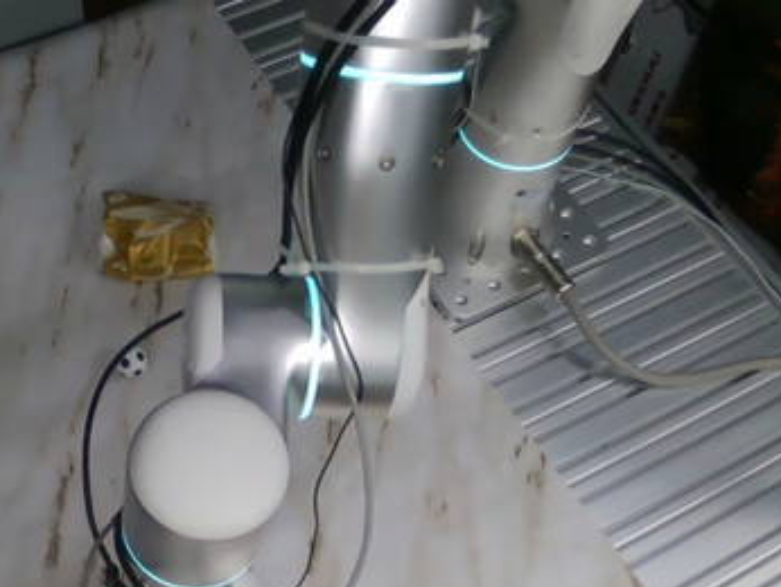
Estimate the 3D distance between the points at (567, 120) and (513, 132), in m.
0.055
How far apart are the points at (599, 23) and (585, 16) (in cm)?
2.2
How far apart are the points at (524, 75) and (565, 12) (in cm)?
9.2
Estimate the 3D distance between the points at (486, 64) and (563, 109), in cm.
8.7
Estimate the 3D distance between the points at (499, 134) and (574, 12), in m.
0.175
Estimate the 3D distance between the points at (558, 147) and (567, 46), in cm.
15.9
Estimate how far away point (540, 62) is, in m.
0.964
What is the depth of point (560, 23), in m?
0.911
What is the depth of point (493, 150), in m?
1.074
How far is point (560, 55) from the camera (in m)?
0.948
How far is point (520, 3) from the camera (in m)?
0.930
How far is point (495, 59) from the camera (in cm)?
100.1
